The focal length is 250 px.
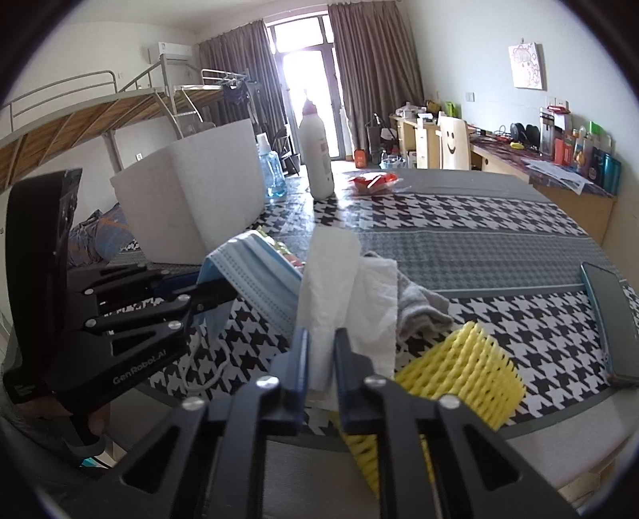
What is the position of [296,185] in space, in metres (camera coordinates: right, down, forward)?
(-0.048, -0.179, 0.487)

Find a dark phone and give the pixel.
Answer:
(611, 319)

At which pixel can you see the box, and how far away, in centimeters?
(200,196), 24.6 centimeters

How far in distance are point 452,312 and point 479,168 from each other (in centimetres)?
100.8

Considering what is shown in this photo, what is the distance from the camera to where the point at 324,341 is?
0.115 metres

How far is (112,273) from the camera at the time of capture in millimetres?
133

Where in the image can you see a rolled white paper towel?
(332, 280)

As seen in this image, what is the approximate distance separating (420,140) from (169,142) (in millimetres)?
3025

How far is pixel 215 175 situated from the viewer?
267mm

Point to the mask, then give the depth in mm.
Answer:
(256, 276), 150 mm

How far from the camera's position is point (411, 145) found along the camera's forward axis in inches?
86.34

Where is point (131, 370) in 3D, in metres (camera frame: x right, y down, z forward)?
(-0.084, 0.044, 0.078)

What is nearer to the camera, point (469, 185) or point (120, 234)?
point (469, 185)

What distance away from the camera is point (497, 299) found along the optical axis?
0.567 ft

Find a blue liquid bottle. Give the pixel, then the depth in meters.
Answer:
(272, 172), 0.427 meters

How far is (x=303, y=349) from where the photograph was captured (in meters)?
0.099

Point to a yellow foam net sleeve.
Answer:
[459, 367]

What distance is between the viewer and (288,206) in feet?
1.322

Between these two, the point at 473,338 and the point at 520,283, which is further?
the point at 520,283

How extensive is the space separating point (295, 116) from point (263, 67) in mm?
1001

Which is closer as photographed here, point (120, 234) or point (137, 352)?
point (137, 352)

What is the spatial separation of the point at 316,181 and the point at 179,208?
0.730 ft

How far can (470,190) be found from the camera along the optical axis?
14.30 inches
